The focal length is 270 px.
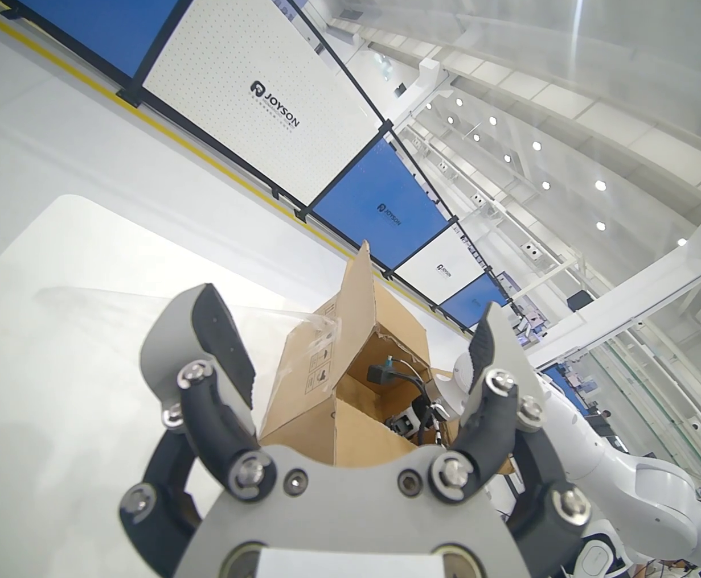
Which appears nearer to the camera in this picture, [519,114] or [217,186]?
[217,186]

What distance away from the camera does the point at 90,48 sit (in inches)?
58.48

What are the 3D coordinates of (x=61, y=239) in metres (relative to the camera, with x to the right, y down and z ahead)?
(-0.396, -0.068, 0.354)

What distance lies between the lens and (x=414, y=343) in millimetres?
657

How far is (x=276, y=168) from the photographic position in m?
2.31

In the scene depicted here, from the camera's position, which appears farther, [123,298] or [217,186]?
[217,186]

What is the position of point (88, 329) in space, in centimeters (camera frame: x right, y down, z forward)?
(-32.0, 5.0, 31.9)

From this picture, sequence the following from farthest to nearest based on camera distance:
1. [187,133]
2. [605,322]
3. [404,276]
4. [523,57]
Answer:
[523,57] > [605,322] > [404,276] > [187,133]

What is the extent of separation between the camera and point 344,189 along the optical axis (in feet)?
8.56

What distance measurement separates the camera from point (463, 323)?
204.25 inches

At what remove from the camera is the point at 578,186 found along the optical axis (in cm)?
760.4

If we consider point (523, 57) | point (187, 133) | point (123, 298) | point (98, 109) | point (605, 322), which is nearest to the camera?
point (123, 298)

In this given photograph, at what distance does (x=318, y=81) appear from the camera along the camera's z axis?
193.1 cm

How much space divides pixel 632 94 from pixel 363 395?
31.587 ft

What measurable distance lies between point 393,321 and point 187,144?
2.15 m

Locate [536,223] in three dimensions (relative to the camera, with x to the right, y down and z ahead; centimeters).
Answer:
(596.9, -211.9, 853.4)

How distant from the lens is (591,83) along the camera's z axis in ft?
20.65

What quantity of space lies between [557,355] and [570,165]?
569.8cm

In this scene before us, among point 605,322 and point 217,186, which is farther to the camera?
point 605,322

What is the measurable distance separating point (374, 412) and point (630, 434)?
9763mm

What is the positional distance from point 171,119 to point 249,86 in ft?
1.99

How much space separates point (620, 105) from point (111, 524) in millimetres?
10306

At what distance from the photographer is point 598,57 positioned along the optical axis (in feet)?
18.68
